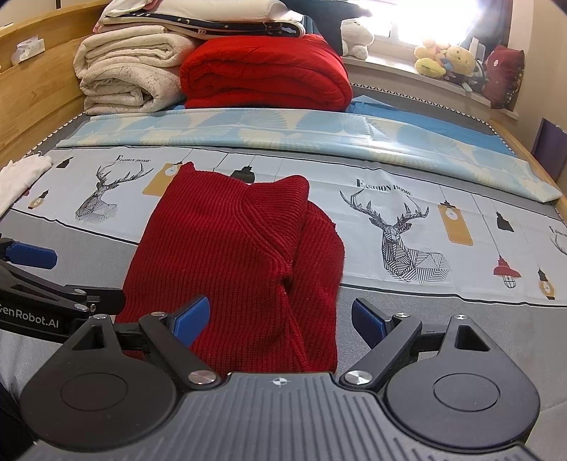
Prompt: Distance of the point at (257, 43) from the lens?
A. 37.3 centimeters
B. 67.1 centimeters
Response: B. 67.1 centimeters

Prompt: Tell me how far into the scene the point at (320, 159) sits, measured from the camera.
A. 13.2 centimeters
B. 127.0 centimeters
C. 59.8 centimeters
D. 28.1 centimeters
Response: C. 59.8 centimeters

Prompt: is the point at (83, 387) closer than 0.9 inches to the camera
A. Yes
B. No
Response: B. No

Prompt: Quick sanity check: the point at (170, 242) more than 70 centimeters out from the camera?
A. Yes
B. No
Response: B. No

